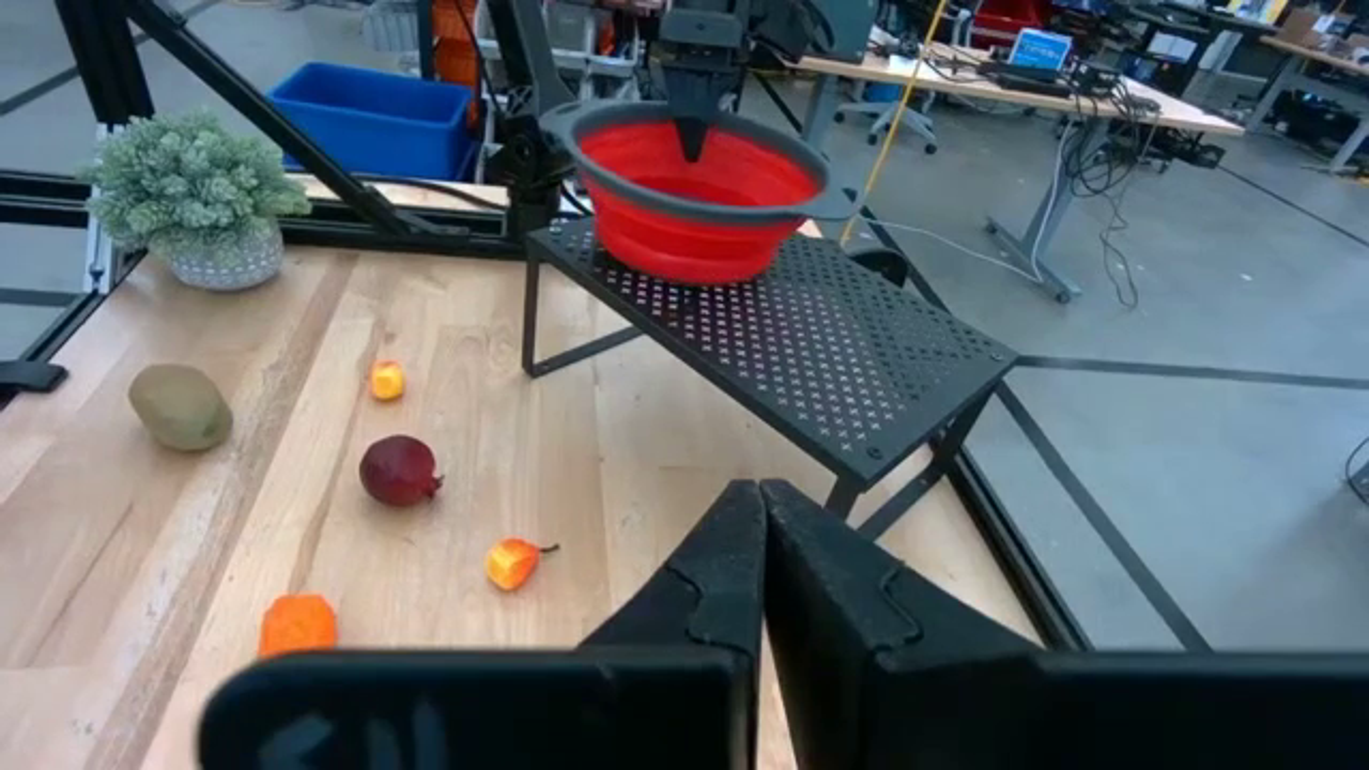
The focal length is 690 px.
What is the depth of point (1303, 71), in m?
5.455
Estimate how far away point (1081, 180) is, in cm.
288.7
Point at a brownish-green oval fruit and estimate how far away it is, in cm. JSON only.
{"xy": [182, 409], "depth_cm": 46.4}
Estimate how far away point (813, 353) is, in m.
0.468
